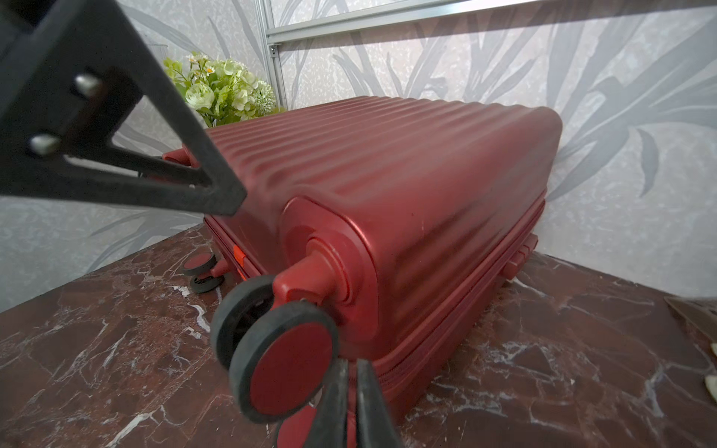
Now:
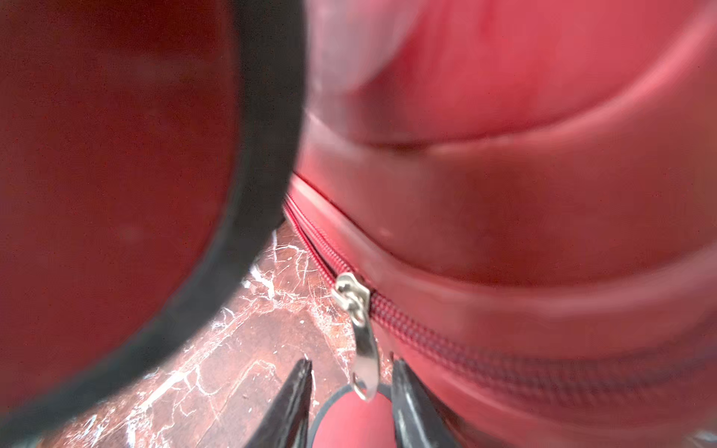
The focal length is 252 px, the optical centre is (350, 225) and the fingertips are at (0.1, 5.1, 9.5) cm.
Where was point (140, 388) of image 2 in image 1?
[101, 432]
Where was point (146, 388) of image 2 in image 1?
[108, 430]
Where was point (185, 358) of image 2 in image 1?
[147, 401]
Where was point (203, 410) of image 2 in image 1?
[175, 436]
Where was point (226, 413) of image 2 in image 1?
[197, 434]
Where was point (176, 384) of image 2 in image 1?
[142, 422]
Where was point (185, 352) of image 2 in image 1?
[145, 396]
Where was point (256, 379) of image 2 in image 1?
[219, 408]
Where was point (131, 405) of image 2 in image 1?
[96, 446]
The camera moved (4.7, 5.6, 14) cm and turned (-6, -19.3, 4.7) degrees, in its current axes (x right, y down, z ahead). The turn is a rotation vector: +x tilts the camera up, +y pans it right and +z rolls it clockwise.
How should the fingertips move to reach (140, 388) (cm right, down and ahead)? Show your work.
In image 1: (101, 432)
Lens distortion: small
With the camera's turn undone = (101, 432) rotated by (6, 19.3, -4.7) degrees = (252, 368)
Parallax in x = 252 - 140 = 112 px
Pixels from centre = 252 - 350 = -98 px
Depth = (focal length * move right - pixels from centre * move ahead) / parallax = (252 * 4.7 - (-98) * 14) / 112 = (1184.4 - (-1372)) / 112 = 2556.4 / 112 = 22.8 cm
Right of the camera: about -19.0 cm
Down from the camera: about 13.8 cm
From the fingertips = (right, down, depth) - fingertips = (-19.0, 13.8, 22.8) - (0.1, 5.1, 9.5) = (-19.1, 8.7, 13.3) cm
Between the fingers? no
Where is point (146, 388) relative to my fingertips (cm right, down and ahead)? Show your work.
In image 1: (108, 430)
Lens distortion: small
With the camera's turn undone = (108, 430) rotated by (6, 19.3, -4.7) degrees = (256, 367)
Parallax in x = 256 - 146 = 110 px
Pixels from centre = 256 - 350 = -94 px
Depth = (focal length * move right - pixels from centre * move ahead) / parallax = (252 * 4.7 - (-94) * 14) / 110 = (1184.4 - (-1316)) / 110 = 2500.4 / 110 = 22.7 cm
Right of the camera: about -18.4 cm
Down from the camera: about 13.7 cm
From the fingertips = (right, down, depth) - fingertips = (-18.4, 13.7, 22.7) - (0.1, 5.1, 9.5) = (-18.5, 8.6, 13.2) cm
Between the fingers? no
